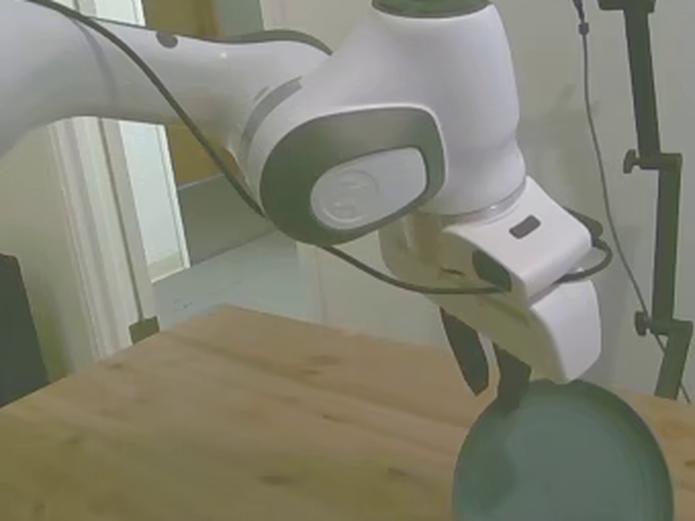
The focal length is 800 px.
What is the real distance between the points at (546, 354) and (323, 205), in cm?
18.8
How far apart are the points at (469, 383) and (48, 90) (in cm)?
40.3
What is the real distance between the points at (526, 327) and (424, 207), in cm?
10.7
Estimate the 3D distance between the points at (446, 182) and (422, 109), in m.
0.057
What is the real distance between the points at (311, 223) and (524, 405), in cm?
27.9
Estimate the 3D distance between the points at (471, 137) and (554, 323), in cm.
12.8
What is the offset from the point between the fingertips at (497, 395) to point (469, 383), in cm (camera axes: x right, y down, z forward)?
-2.2, -0.9, 0.6
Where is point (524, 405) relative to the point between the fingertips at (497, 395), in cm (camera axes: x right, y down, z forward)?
1.6, 0.3, -2.3
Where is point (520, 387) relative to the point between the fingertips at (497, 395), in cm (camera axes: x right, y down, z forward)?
0.8, -1.7, -4.7
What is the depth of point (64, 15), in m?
0.462
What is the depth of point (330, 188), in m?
0.447
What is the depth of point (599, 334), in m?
0.521
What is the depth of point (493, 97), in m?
0.467
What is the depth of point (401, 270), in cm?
64.4
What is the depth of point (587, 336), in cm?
51.3
